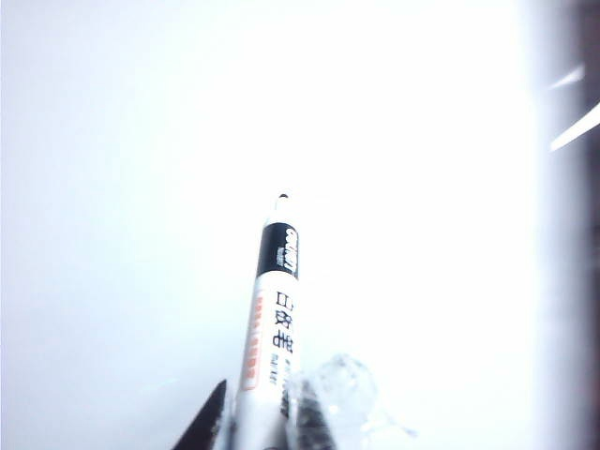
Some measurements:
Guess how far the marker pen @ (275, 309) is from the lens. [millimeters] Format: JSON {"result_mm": 122}
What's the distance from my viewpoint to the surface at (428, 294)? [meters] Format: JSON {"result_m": 0.275}
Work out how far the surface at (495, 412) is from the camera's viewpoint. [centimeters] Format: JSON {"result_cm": 25.7}
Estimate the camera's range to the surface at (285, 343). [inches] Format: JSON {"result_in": 4.5}
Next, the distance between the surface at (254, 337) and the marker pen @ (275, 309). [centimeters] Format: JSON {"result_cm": 1.1}
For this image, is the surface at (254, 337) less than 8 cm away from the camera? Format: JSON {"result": false}
